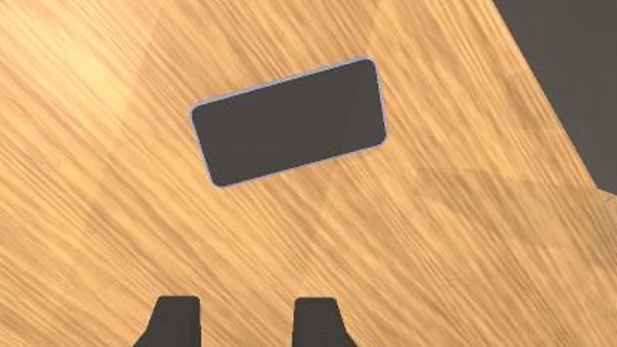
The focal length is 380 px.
1. What's farther from the viewpoint: the surface at 324,145 or the surface at 482,230?
The surface at 482,230
2. Report the depth value at the phone near 291,122. A rough figure will do.
~313 millimeters
3. I'd like the distance from the camera to the surface at 467,149. A rough figure will do.
~357 millimeters
4. Distance of the surface at 48,292 from the lens? A rough figure will do.
~326 millimeters
5. How far apart, point to point, are the surface at 482,230 and the phone near 291,122? A rough figure will do.
~214 millimeters
6. The surface at 198,201 is how far from the camera? A rough figure will do.
~327 millimeters
